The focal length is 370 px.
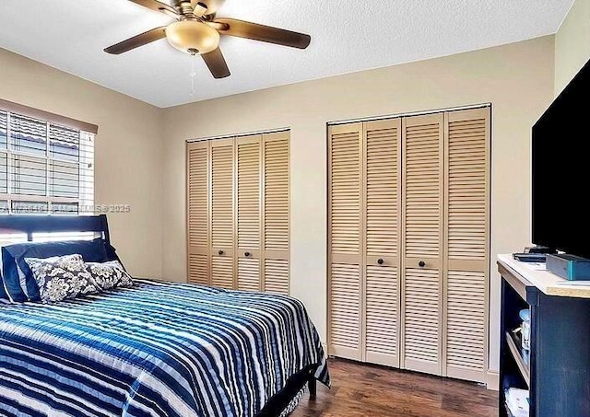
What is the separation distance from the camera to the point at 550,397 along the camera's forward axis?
1239 millimetres

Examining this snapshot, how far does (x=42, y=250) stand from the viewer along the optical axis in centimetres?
264

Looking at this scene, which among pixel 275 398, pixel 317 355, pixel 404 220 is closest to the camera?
pixel 275 398

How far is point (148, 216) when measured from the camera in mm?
3980

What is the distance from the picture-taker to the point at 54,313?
82.3 inches

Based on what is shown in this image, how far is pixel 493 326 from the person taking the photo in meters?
2.69

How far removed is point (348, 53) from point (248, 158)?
1.40 meters

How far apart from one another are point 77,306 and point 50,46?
1871 mm

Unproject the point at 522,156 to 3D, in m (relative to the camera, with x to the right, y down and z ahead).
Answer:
(1.59, -0.37, 2.62)

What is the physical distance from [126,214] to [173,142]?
94cm

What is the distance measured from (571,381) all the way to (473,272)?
1.62 m

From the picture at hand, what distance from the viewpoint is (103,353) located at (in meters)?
1.59

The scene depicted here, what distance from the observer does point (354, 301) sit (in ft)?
10.6

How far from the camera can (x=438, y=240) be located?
2.90 m

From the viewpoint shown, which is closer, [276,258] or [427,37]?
[427,37]

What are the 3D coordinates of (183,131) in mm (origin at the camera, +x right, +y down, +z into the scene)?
(-1196, -834, 4031)

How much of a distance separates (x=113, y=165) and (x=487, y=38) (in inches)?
131

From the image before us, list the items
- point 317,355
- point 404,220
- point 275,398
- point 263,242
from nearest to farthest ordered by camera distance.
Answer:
point 275,398 → point 317,355 → point 404,220 → point 263,242

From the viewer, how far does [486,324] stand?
2.73 metres

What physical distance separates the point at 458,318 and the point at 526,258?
1.20 meters

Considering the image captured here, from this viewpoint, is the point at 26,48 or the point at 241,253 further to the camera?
the point at 241,253

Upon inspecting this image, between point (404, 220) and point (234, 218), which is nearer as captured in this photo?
point (404, 220)

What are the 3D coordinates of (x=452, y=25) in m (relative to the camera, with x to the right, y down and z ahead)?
(1.00, -1.17, 2.39)
